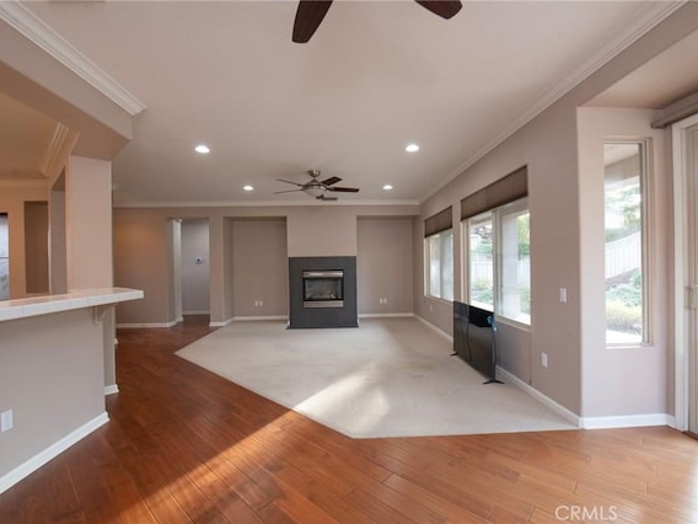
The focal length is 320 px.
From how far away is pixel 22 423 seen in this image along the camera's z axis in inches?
81.2

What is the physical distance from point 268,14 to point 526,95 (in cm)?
215

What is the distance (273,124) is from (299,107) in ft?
1.53

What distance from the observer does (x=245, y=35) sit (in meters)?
1.95

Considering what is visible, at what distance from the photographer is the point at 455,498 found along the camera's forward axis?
5.79 ft

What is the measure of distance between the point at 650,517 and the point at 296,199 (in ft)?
21.0

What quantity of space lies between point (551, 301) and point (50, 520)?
3.64 metres

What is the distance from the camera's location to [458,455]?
2.17 meters

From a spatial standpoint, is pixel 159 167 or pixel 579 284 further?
pixel 159 167

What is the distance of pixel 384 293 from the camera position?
799 centimetres

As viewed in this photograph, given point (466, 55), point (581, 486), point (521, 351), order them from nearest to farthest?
point (581, 486), point (466, 55), point (521, 351)

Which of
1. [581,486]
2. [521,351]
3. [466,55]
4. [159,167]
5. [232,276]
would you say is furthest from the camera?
[232,276]

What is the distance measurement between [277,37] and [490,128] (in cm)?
238

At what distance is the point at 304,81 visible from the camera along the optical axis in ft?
8.02

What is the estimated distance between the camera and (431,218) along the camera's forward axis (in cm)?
636

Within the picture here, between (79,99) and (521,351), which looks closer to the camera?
(79,99)

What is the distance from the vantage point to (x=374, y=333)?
6.09 metres

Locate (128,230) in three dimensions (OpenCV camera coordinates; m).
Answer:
(-4.73, -0.67, 6.93)

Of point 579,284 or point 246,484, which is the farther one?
point 579,284

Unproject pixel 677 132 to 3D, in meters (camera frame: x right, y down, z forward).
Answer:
(2.47, -0.97, 2.42)

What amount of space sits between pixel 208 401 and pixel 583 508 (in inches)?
117

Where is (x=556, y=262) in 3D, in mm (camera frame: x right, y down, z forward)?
(1772, 6, 2764)

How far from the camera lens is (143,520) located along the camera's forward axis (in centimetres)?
166
